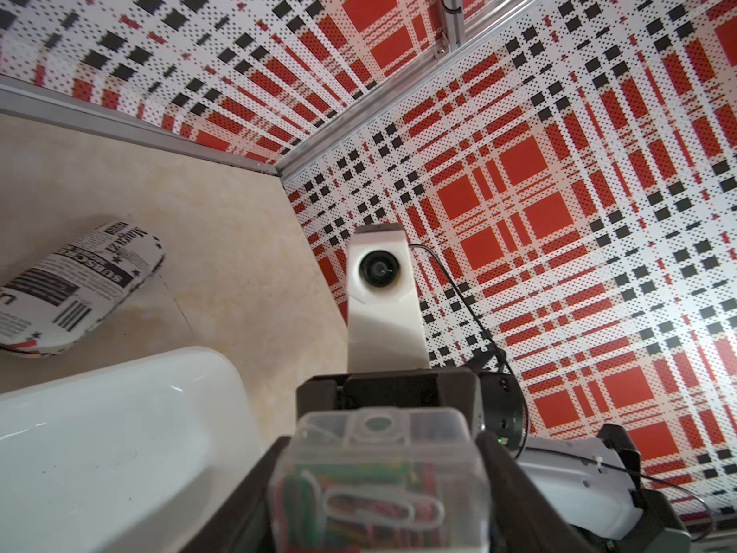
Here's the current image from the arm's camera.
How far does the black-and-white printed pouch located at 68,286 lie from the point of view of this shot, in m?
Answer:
About 0.270m.
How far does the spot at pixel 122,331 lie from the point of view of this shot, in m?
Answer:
About 0.323m.
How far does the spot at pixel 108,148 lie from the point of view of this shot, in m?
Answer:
About 0.388m.
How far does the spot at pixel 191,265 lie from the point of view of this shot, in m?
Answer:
About 0.425m.
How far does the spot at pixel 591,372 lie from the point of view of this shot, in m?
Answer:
About 0.626m.
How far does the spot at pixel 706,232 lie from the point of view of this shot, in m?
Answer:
About 0.527m.
